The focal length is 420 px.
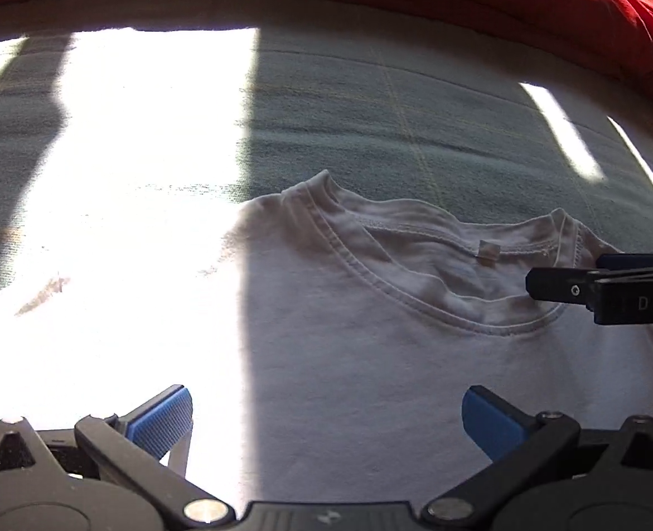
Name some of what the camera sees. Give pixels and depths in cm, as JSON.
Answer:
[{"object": "white T-shirt", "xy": [360, 338], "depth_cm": 18.2}, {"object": "collar", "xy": [445, 271], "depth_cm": 21.2}, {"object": "grey-green bed cover", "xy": [388, 126], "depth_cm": 28.5}]

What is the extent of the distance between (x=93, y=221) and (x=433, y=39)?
15.20 inches

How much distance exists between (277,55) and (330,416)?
0.280m

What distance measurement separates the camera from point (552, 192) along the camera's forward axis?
28.9cm

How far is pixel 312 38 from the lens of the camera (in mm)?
338

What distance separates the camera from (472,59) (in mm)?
394

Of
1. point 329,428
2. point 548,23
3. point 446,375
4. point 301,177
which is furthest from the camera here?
point 548,23

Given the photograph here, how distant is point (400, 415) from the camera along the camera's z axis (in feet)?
0.541

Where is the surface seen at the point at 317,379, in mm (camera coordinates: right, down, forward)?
(-4, 47, 168)

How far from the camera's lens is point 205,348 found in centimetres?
16.5

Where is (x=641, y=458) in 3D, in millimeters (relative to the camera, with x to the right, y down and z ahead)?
(69, 41, 64)

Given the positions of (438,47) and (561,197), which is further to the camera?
(438,47)

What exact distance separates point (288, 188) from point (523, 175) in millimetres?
185

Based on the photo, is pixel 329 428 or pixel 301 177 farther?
pixel 301 177

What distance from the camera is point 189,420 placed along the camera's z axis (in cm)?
12.7

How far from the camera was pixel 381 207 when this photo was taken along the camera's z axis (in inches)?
9.05

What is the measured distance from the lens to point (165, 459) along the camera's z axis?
0.134 m

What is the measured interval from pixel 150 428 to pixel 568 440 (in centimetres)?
10.5
